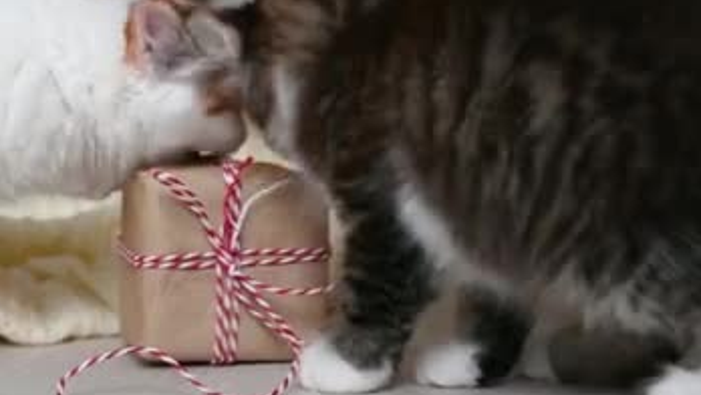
What does the kraft paper gift box @ (194, 291) measure across, in mm? Return JSON. -> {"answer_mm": 100}
What distance separates the kraft paper gift box @ (194, 291) from the camera, in mm? Return JSON. -> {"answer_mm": 1123}
